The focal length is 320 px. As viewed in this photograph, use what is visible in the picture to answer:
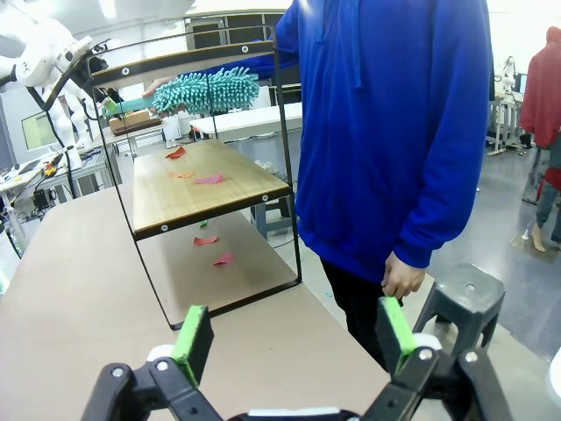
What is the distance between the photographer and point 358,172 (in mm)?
526

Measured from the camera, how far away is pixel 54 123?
178.1 centimetres

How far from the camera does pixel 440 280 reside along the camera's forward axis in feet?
3.436

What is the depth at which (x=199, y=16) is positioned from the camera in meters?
5.571

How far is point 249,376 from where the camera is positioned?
33.5 centimetres

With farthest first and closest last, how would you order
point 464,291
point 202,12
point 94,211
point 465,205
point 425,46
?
point 202,12, point 464,291, point 94,211, point 465,205, point 425,46

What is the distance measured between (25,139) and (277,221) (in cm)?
269.6

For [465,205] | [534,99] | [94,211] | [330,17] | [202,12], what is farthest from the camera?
[202,12]

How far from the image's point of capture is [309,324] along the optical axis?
0.401 metres

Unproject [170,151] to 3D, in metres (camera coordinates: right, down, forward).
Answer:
(-0.250, -0.149, 0.669)

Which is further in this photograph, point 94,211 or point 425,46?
point 94,211

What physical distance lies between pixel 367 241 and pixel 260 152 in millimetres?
2150

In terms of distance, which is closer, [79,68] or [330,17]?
[330,17]

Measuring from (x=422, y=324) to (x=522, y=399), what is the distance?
56.6cm

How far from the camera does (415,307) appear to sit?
1.428 m

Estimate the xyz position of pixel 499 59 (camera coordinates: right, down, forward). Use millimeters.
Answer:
(3178, -2313, 3387)

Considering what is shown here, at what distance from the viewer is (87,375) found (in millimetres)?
332

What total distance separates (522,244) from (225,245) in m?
2.055

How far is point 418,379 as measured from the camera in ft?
0.263

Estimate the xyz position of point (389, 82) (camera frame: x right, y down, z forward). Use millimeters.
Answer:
(162, -203, 423)

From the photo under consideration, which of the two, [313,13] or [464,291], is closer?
[313,13]

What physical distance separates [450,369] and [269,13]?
7.629 metres

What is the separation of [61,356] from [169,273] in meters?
0.247
